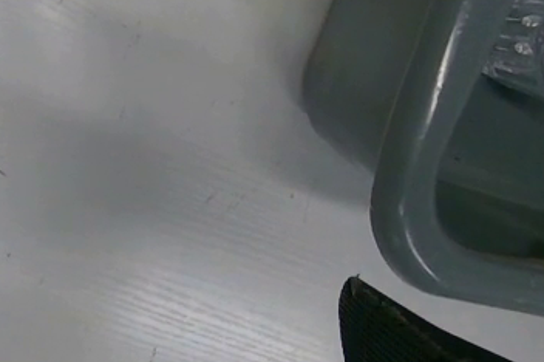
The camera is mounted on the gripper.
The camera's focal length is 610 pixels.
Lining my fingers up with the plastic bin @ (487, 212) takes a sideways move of 19.5 centimeters right.
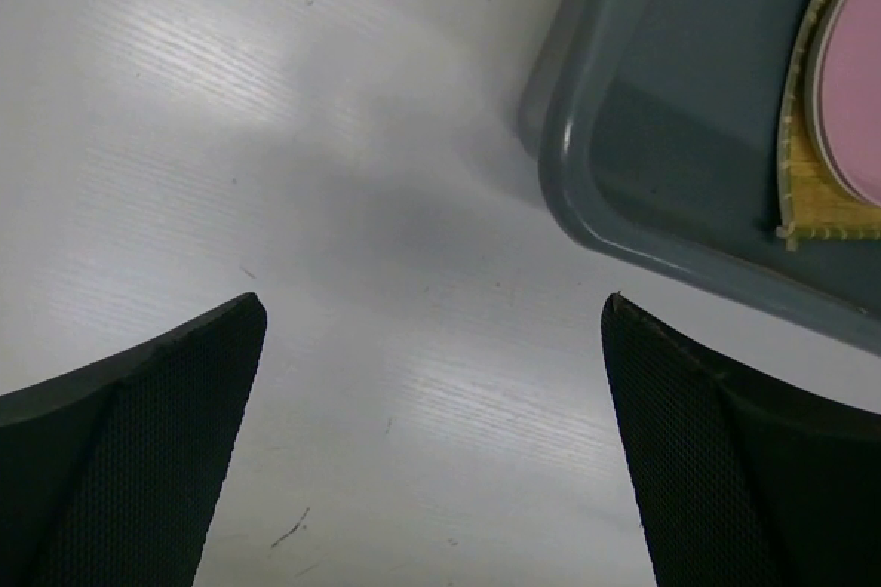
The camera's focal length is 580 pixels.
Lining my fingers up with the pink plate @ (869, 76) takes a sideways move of 30.3 centimeters right.
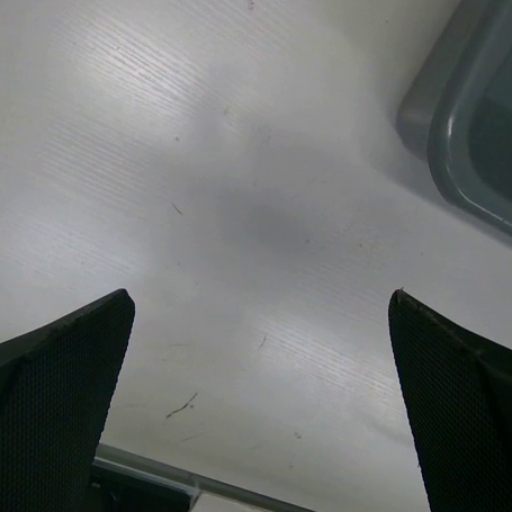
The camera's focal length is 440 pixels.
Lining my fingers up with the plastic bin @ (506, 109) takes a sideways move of 20.4 centimeters right.
